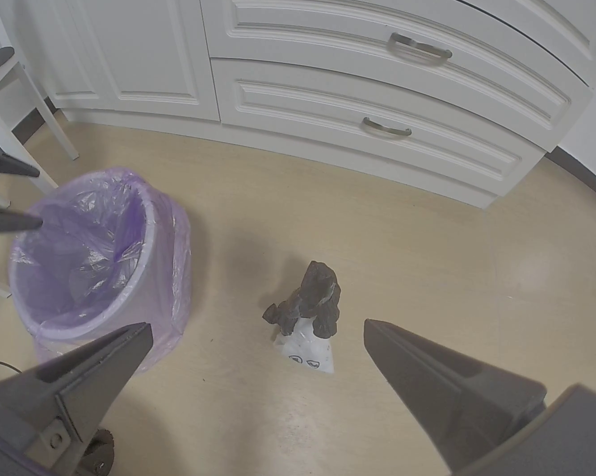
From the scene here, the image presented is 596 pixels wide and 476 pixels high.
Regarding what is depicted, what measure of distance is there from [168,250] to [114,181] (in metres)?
0.127

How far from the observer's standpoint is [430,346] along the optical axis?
0.238 ft

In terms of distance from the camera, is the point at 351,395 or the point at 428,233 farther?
the point at 428,233

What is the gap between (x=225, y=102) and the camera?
0.478 m

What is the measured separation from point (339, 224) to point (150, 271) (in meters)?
0.414

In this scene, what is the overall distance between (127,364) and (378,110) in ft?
1.744

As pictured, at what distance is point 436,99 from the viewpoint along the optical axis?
0.374 metres

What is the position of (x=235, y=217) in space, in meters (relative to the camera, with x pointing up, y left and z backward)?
(0.046, 0.141, -0.511)

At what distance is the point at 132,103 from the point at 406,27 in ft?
2.331

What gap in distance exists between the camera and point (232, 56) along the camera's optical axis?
1.202 ft

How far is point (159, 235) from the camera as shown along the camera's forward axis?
228 mm

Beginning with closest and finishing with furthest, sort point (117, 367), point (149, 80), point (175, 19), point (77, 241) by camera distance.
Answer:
point (117, 367), point (77, 241), point (175, 19), point (149, 80)

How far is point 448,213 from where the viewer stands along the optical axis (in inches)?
23.36

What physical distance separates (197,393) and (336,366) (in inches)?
9.85

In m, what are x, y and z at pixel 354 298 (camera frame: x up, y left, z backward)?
(-0.120, -0.114, -0.463)

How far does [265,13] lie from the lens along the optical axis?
0.285m

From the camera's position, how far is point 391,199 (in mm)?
588

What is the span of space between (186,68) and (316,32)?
305 millimetres

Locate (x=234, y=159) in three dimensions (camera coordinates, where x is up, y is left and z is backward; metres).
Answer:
(0.214, 0.169, -0.591)

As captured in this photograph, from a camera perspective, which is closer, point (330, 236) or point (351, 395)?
point (351, 395)

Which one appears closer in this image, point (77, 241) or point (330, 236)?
point (77, 241)

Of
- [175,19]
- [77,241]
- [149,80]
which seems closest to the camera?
[77,241]

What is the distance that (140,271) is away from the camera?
0.196m
